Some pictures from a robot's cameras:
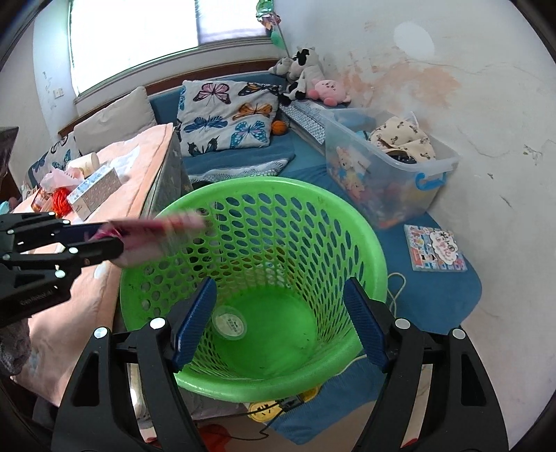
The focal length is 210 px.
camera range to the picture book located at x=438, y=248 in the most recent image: 523 mm
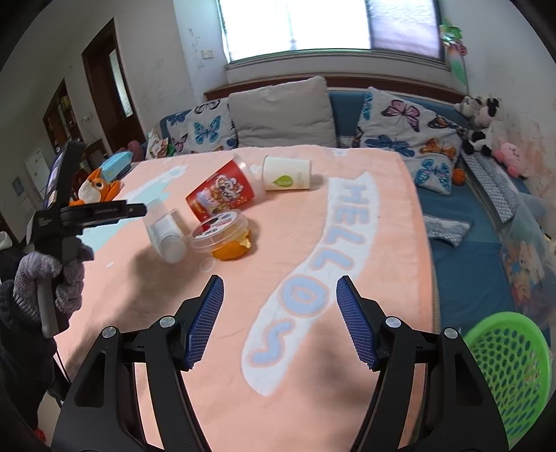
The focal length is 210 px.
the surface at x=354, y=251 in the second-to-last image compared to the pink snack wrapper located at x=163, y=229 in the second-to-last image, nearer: the pink snack wrapper located at x=163, y=229 in the second-to-last image
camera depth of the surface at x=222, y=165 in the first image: 922 mm
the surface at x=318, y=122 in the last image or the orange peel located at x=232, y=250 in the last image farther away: the surface at x=318, y=122 in the last image
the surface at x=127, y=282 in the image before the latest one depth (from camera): 169 mm
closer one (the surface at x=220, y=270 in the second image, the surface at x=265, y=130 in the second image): the surface at x=220, y=270 in the second image
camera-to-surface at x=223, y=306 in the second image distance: 239 mm
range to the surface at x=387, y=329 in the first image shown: 70 mm
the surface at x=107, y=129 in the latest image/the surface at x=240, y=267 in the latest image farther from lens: the surface at x=107, y=129 in the latest image
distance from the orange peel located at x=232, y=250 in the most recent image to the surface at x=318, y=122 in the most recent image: 969 mm
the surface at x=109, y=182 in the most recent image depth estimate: 581 mm
